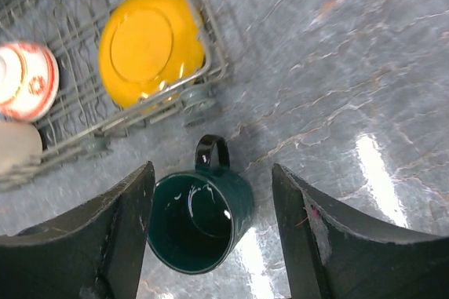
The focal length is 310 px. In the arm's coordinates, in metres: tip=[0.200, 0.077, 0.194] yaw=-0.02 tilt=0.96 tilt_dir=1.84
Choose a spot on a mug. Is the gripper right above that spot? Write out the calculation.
Mug: at (203, 206)
Where the gripper would land: (282, 155)
Gap right in the image: about -0.086 m
Gap up in the image: about -0.058 m
Image right, in the arm's axes = (cos(yaw), sin(yaw)) = (cos(-0.02), sin(-0.02)) = (1.000, -0.020)
Image up, in the arm's axes = (-sin(yaw), cos(yaw)) = (0.020, 1.000)
Move = gap right * image right + gap up * image up = -0.086 * (1.000, -0.020) + (-0.058) * (0.020, 1.000) = (-0.087, -0.056) m
Goal = tip + move = (0.200, 0.077) + (-0.087, -0.056) = (0.113, 0.021) m
Distance to move = sqrt((-0.087)^2 + (-0.056)^2) = 0.103 m
Lined up (within 0.02 m)? 0.103 >= 0.02, so no
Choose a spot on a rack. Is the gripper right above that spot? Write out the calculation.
Rack: at (56, 2)
Where the gripper would land: (282, 155)
Gap right in the image: about -0.316 m
Gap up in the image: about 0.218 m
Image right, in the arm's axes = (cos(yaw), sin(yaw)) = (cos(-0.02), sin(-0.02)) = (1.000, -0.020)
Image up, in the arm's axes = (-sin(yaw), cos(yaw)) = (0.020, 1.000)
Move = gap right * image right + gap up * image up = -0.316 * (1.000, -0.020) + 0.218 * (0.020, 1.000) = (-0.312, 0.224) m
Goal = tip + move = (0.200, 0.077) + (-0.312, 0.224) = (-0.112, 0.301) m
Distance to move = sqrt((-0.312)^2 + 0.224^2) = 0.384 m
Lined up (within 0.02 m)? 0.384 >= 0.02, so no
